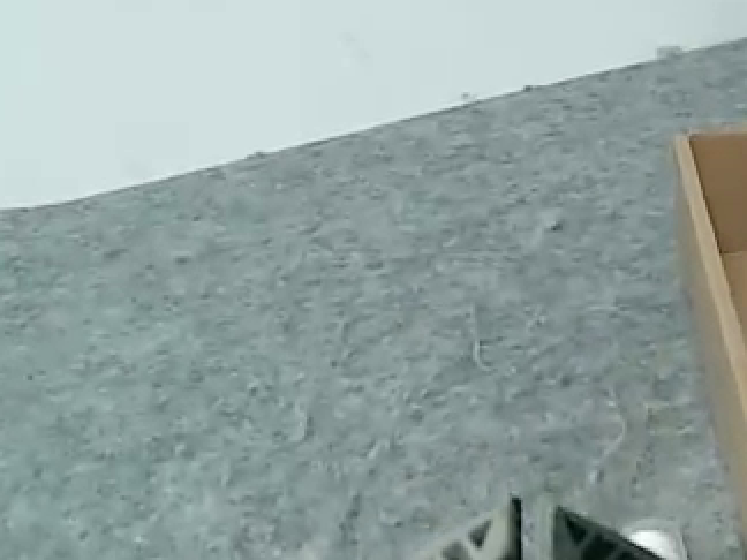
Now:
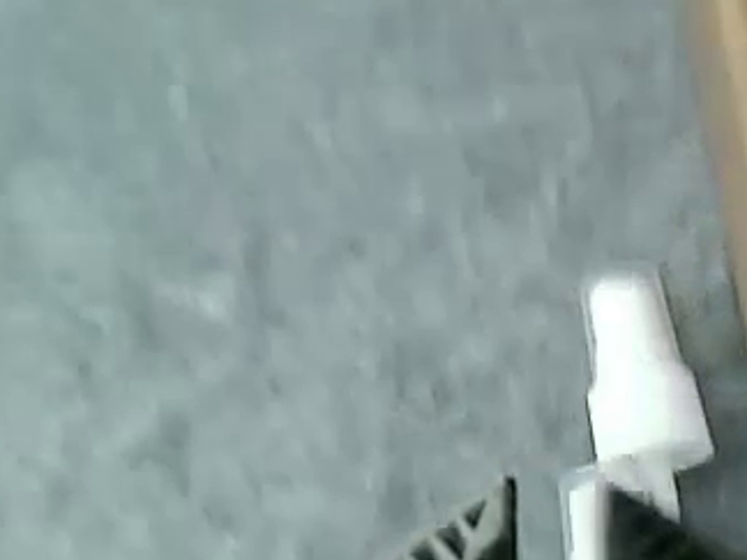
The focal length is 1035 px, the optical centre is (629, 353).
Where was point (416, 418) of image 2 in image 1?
out of view
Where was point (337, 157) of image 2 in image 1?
[423, 456]
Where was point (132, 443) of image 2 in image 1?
out of view
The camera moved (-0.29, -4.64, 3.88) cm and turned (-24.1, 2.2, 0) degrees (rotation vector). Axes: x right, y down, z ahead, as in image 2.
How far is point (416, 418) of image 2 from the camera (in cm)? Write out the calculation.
Match in image 1: out of view, so can't triangulate
Estimated depth ≈ 20.7 cm
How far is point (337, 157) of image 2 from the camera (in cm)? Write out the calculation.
Match in image 1: (423, 456)
Lens distortion: small
Without the rotation = (423, 456) rotated by (24.1, -2.2, 0) degrees = (370, 7)
Disparity in y = 7 - 157 = -150 px
Pixels from centre = 7 - 353 = -346 px
Depth = (focal length · move down - pixels from centre · move ahead) / disparity = (1035 · (-4.64) - (-346) · 3.88) / (-150) = (-4802.4 - (-1342.48)) / (-150) = -3459.92 / (-150) = 23.1 cm
